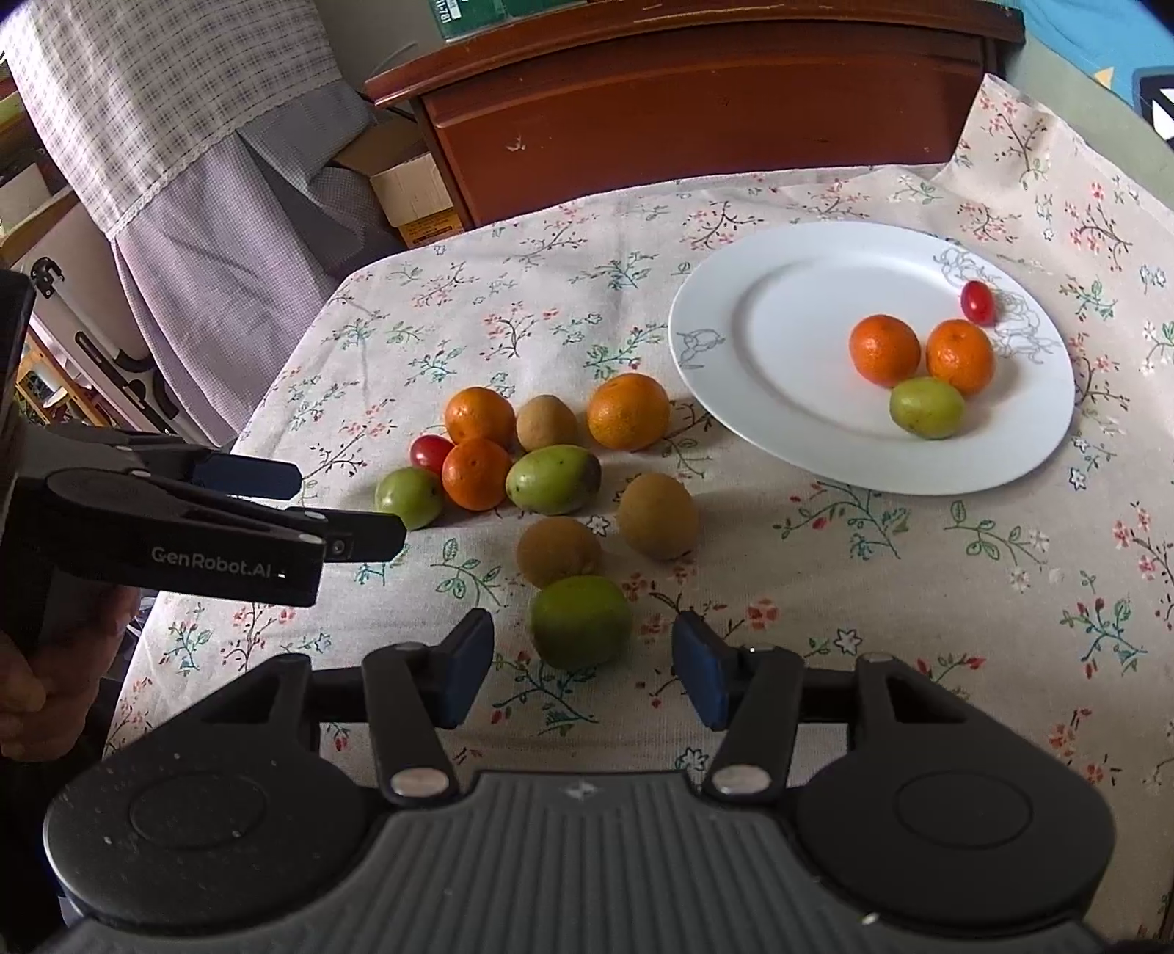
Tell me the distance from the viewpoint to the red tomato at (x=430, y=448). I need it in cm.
Roughly 24.2 cm from the viewpoint.
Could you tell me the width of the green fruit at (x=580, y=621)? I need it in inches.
Close to 1.1 in.
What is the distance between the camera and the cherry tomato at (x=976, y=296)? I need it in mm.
About 207 mm.
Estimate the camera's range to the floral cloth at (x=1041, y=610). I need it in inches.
I'd say 5.3 in.
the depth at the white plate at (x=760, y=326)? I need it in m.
About 0.252 m.
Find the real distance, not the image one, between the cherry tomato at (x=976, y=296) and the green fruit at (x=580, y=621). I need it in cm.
Approximately 24.7 cm.
